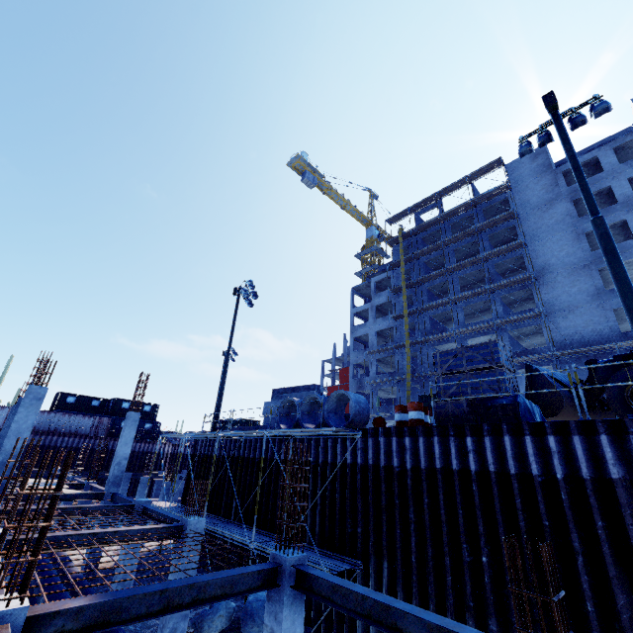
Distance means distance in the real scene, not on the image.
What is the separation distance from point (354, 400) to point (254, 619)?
26.0 feet

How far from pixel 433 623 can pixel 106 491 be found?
18408 mm

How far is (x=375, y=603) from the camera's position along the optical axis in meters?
5.54

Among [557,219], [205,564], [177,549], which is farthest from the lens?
[557,219]

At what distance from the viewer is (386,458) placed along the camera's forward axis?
10867 millimetres

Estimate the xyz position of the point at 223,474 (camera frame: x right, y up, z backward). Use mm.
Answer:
(-5140, -8676, -17406)

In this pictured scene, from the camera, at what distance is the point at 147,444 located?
40.4 meters

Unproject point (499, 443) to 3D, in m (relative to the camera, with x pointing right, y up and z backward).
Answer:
(5.04, -3.49, -8.70)

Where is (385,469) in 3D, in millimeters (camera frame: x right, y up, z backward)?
(2330, -5179, -10727)

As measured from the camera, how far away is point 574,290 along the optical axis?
1136 inches

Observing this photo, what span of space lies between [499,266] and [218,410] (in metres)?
33.6

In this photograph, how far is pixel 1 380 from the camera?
4244cm

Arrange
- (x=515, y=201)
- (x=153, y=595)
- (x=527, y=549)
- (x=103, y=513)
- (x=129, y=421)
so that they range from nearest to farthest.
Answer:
(x=527, y=549)
(x=153, y=595)
(x=103, y=513)
(x=129, y=421)
(x=515, y=201)

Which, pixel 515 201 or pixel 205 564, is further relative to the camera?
pixel 515 201

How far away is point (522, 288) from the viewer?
105 feet

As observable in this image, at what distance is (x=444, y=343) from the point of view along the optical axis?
36.1m

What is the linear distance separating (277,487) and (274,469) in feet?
2.44

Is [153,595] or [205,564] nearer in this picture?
[153,595]

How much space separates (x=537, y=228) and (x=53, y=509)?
40.8m

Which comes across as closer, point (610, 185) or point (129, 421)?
point (129, 421)

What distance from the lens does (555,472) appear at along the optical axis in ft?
24.9

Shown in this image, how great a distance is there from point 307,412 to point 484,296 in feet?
92.7

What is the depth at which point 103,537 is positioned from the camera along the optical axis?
886cm
